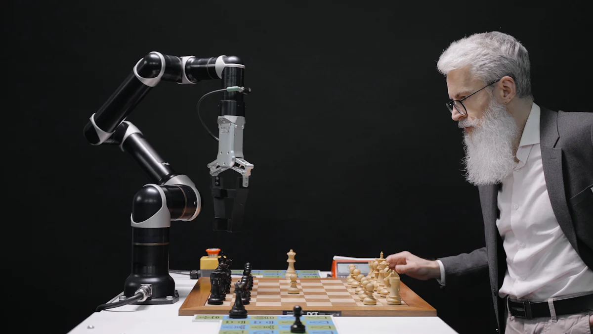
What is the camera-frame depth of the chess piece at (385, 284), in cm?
212.3
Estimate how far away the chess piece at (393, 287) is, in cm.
198.5
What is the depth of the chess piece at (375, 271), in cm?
236.9
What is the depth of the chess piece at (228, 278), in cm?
213.5
